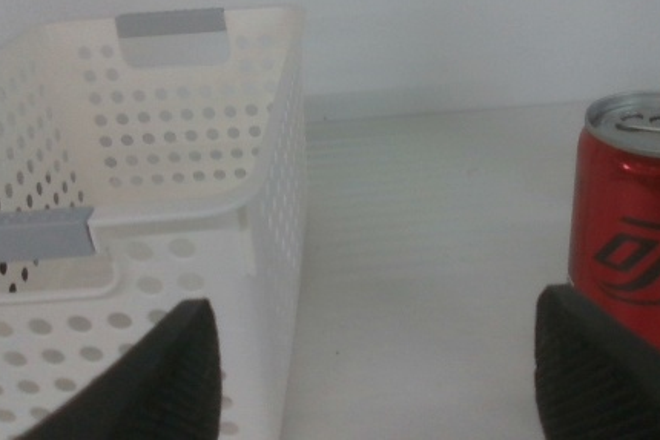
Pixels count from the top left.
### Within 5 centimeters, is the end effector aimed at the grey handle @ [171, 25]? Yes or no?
No.

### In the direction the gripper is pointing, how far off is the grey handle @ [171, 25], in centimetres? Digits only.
34.8

